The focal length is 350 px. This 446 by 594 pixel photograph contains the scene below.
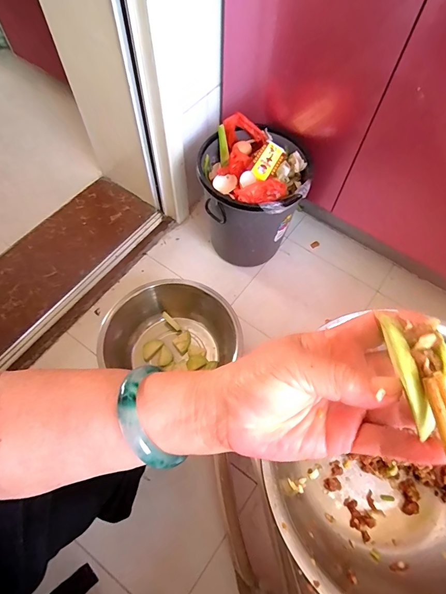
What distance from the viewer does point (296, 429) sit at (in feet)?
0.652

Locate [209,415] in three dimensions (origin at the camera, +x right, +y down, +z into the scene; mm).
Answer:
(-8, 74, 212)

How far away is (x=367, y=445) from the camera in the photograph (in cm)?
18.4

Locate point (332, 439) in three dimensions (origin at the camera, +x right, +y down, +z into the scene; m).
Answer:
(0.064, 0.082, 0.194)

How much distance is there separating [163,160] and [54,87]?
30.86 inches

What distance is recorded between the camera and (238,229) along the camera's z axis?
83.8cm

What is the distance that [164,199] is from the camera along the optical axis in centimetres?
102.7

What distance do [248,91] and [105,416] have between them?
36.90 inches

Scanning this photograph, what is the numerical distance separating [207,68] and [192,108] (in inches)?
3.44

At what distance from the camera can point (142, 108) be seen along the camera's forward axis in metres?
0.812

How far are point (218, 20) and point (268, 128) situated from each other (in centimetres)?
23.4

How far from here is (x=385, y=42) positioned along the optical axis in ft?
2.927

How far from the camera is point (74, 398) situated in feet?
0.807

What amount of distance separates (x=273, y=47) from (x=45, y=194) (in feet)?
2.571

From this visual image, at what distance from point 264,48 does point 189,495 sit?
1075 millimetres

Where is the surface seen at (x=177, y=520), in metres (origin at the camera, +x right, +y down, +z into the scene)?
(-0.099, 0.489, 0.731)

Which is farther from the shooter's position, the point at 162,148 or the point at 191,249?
the point at 191,249

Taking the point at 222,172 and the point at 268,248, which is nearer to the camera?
the point at 222,172

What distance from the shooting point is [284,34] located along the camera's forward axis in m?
0.872

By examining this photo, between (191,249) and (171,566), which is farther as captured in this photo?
(191,249)

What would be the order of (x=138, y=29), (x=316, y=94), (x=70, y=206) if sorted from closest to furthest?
(x=138, y=29) → (x=316, y=94) → (x=70, y=206)

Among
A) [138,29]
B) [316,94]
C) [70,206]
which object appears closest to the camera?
[138,29]

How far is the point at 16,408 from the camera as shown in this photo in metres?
0.253
